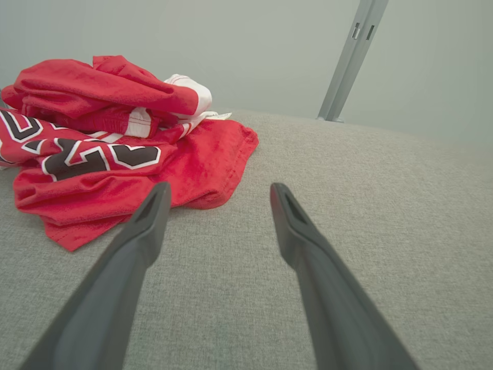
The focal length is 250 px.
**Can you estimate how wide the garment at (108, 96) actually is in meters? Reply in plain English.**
roughly 0.066 m

